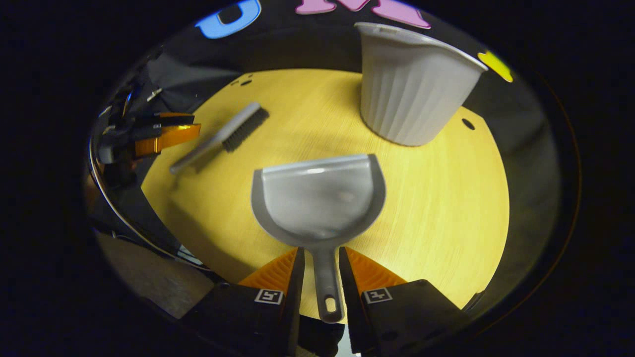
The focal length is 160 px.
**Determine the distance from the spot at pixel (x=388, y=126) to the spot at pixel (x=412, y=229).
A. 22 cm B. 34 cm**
A

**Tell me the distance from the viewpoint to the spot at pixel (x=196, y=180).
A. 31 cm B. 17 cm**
A

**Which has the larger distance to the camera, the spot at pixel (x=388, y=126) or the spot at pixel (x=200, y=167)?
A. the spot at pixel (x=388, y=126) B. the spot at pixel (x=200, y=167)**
B

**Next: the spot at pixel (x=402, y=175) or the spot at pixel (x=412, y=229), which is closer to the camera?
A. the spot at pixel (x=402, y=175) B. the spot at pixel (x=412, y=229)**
B

